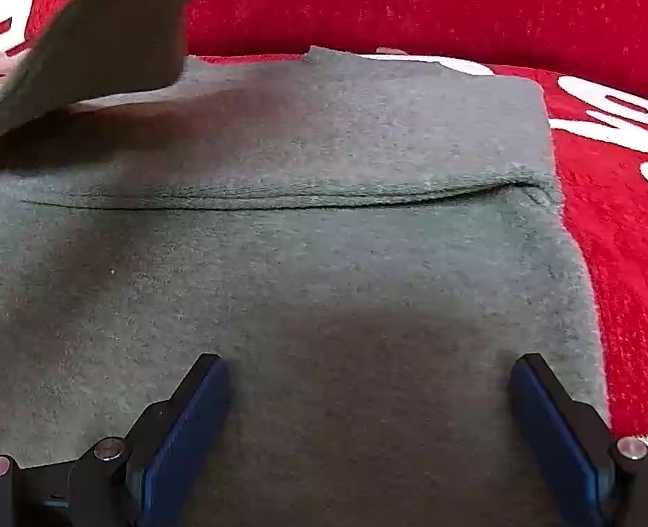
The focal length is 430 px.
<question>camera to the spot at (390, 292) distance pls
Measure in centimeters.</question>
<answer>~14.2 cm.</answer>
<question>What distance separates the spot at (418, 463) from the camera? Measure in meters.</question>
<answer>~0.103 m.</answer>
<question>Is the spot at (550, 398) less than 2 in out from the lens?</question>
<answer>No.</answer>
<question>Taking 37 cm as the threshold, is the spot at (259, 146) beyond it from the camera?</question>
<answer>No.</answer>
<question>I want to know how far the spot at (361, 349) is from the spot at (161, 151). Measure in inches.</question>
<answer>~5.7 in.</answer>
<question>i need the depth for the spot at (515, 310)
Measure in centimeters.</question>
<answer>~13.0 cm.</answer>
